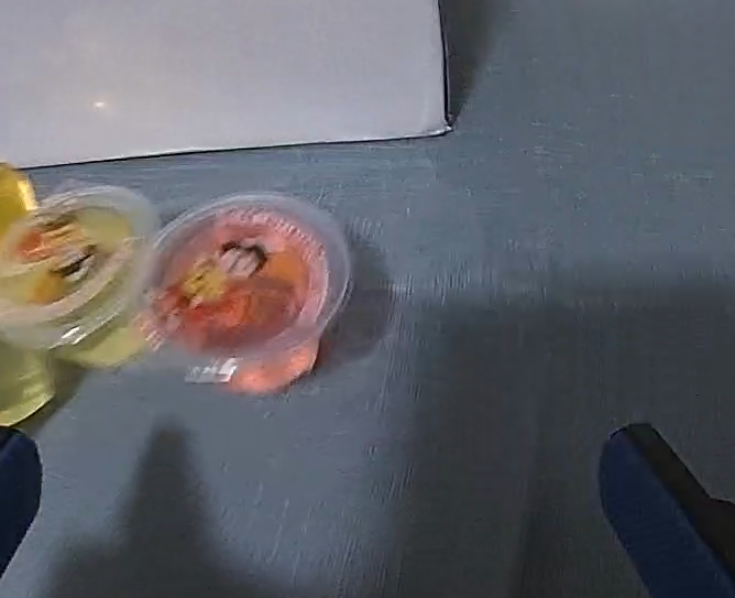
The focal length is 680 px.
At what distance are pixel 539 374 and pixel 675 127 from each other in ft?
0.320

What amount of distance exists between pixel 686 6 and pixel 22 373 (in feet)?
0.849

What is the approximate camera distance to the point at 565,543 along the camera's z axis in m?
0.128

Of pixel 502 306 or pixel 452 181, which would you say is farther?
pixel 452 181

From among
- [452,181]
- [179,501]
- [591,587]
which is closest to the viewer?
[591,587]

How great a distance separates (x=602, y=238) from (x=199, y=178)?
0.119m

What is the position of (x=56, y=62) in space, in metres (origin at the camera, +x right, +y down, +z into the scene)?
(-0.092, -0.069, 0.177)

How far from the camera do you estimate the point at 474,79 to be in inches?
8.36

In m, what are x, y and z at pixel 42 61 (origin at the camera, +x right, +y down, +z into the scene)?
(-0.097, -0.070, 0.177)

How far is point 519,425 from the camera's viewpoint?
0.144 m

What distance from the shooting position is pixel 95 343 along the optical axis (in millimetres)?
136

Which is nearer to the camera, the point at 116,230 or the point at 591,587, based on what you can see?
the point at 591,587

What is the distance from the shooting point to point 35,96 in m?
0.188

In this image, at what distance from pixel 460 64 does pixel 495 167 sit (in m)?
0.051

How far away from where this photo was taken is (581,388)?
5.79 inches

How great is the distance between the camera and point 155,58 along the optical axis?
0.579 feet

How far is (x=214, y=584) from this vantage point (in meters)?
0.131

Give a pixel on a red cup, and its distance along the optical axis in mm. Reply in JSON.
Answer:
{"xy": [250, 286], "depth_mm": 137}
